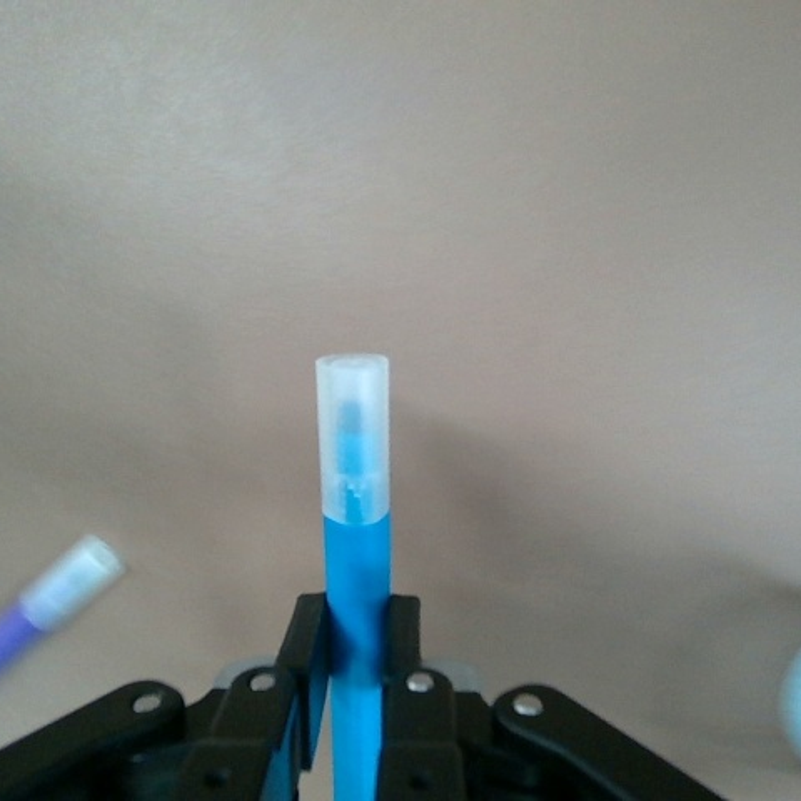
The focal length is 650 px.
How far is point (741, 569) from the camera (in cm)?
25.4
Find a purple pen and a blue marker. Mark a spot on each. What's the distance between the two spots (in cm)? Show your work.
Purple pen: pixel (90, 566), depth: about 24.6 cm
Blue marker: pixel (354, 382), depth: about 13.4 cm
Gap in the image plane: about 12.8 cm
Depth gap = 24.6 - 13.4 = 11.2 cm
Straight-line distance = sqrt(gap in the image plane^2 + depth gap^2) = sqrt(12.8^2 + 11.2^2) = 17.0 cm
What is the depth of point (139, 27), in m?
0.226
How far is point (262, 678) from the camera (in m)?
0.119
